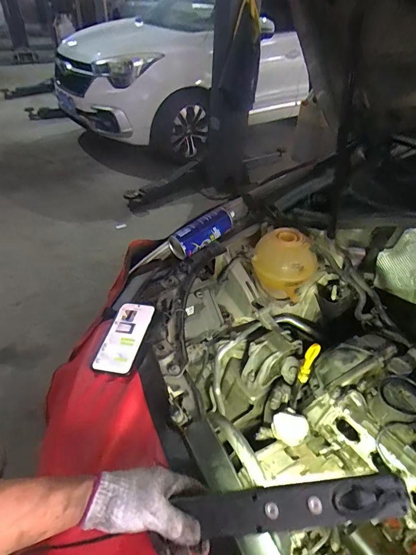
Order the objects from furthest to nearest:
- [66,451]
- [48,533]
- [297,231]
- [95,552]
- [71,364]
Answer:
[297,231]
[71,364]
[66,451]
[95,552]
[48,533]

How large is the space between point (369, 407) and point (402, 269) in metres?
0.352

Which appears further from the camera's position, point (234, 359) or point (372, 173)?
point (372, 173)

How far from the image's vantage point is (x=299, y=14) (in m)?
0.789

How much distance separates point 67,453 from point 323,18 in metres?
0.967

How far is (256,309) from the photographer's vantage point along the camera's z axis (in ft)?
3.058

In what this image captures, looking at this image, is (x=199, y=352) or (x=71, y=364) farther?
(x=199, y=352)

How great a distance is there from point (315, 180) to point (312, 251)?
34.7 cm

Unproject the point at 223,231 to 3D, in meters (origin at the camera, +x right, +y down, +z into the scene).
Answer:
(0.039, -0.118, 0.933)

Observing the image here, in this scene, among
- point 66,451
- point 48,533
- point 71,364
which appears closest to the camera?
point 48,533

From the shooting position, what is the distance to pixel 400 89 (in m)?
0.853

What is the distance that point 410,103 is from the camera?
887 millimetres

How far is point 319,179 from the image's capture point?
1.108m

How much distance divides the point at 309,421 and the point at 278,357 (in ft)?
0.496

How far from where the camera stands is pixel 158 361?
2.198 ft

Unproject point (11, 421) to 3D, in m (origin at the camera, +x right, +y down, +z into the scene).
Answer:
(-0.808, 0.592, 1.497)

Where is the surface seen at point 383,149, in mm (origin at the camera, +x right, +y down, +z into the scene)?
(503, -367, 1042)

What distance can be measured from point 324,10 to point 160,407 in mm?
845

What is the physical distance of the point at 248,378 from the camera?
90.2 centimetres

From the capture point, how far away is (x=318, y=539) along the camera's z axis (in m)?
0.731

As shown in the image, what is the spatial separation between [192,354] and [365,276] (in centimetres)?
50.6

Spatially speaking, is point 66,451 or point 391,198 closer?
point 66,451

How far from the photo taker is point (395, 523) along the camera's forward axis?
69.6cm
